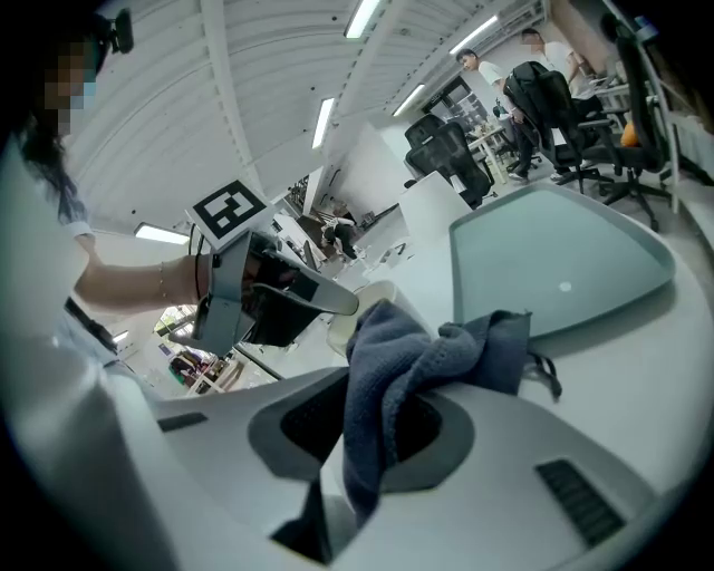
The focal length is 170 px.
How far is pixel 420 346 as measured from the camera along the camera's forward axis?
0.081 meters

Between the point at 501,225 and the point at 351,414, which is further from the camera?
the point at 501,225

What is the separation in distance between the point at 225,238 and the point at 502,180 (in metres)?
3.114

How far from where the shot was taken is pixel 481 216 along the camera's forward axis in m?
0.314

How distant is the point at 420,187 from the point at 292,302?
1.376 feet

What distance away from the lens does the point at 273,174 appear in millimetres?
2924

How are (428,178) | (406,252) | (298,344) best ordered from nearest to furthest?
1. (428,178)
2. (406,252)
3. (298,344)

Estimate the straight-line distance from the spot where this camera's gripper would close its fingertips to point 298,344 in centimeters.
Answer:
255.6

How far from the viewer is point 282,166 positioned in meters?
2.916

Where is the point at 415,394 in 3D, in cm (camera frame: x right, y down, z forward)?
(2.4, 5.1, 6.7)

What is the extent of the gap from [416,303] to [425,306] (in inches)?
0.76

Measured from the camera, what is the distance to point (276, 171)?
2.883 m

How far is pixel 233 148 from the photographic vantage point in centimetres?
167.9

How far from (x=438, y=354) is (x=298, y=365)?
220.3 centimetres

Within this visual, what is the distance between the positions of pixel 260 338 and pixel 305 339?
2.378 metres

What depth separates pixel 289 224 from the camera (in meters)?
4.749

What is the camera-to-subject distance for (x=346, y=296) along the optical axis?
168 mm

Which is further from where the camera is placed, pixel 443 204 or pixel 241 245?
pixel 443 204

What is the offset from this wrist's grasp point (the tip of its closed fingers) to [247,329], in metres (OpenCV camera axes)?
(-0.094, -0.011, 0.022)

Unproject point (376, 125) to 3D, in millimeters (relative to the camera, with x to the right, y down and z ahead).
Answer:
(346, -3812, 3210)

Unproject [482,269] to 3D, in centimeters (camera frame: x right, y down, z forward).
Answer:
(17.1, -1.9, 21.0)

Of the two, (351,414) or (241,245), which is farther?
(241,245)

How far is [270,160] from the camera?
248.6cm

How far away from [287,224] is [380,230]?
9.281 ft

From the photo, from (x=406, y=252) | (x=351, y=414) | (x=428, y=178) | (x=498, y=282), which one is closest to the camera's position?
(x=351, y=414)

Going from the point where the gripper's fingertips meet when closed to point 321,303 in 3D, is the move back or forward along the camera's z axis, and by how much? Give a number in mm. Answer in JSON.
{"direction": "forward", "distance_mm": 47}

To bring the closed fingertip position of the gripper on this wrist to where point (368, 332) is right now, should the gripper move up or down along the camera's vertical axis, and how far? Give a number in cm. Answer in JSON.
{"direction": "up", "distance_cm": 2.1}
